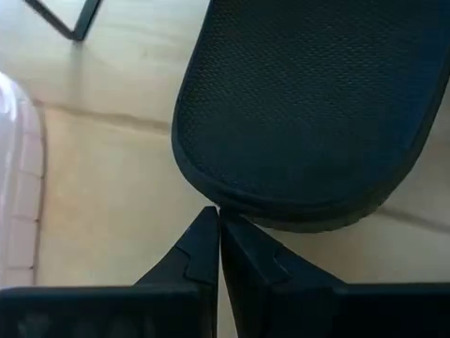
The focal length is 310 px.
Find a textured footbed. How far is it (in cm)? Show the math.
Pixel: (308, 99)
Endpoints: (174, 115), (434, 115)
Size in pixels = 434 - 174 = 260 px
Real size ~ 8.0 cm
Distance from the camera = focal length * real size / size in pixels = 310 * 8.0 / 260 = 9.5 cm
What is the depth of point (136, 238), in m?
0.143
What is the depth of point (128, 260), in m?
0.141
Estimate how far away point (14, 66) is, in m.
0.217
